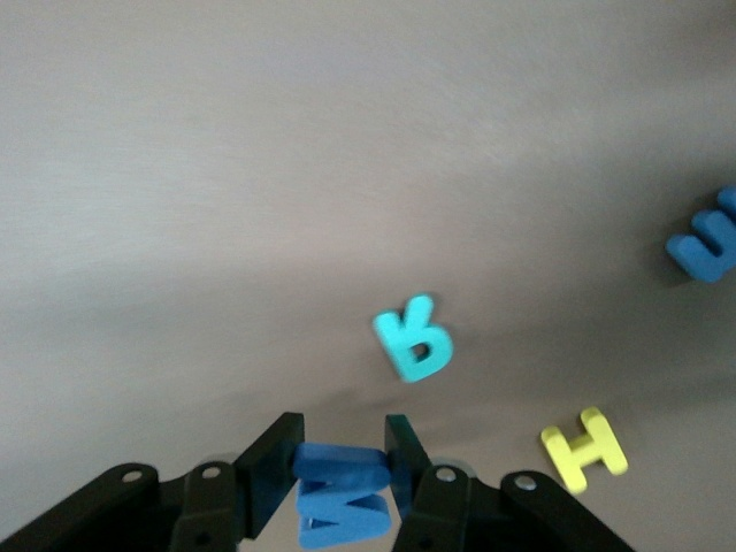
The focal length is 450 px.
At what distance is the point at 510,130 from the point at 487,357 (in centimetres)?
9.8

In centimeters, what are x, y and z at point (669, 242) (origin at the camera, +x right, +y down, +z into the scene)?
(12.7, -1.7, 18.8)

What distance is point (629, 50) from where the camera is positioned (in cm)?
17.6

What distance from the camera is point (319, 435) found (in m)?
0.21

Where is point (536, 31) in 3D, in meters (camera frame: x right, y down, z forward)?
(0.065, -0.098, 0.174)

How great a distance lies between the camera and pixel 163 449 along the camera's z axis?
0.21 metres

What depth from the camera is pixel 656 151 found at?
0.601 feet

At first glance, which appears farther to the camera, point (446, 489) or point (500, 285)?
point (500, 285)

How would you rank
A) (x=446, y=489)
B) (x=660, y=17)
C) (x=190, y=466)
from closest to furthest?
(x=446, y=489) < (x=660, y=17) < (x=190, y=466)

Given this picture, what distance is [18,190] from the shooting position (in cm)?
18.7

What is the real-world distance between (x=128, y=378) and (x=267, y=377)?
0.210 feet

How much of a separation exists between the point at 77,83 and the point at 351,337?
0.503 feet

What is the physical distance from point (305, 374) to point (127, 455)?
9.6 centimetres

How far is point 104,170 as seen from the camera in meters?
0.18

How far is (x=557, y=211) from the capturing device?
188 millimetres

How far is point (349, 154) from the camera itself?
18.4 cm
